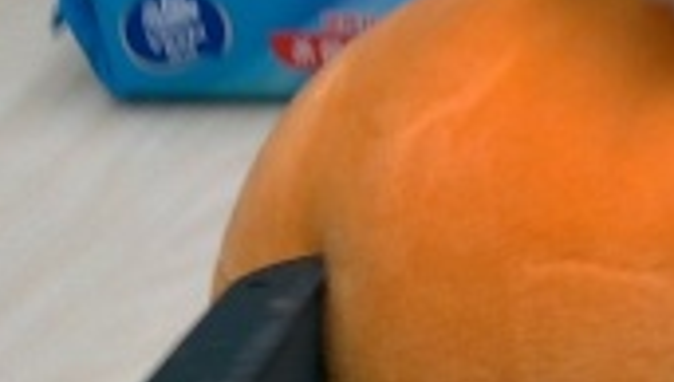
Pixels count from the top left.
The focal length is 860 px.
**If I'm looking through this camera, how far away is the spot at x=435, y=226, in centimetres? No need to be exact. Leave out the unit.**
8

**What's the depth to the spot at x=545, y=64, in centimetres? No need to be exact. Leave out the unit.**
8

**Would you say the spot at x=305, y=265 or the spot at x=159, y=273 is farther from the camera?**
spot at x=159, y=273

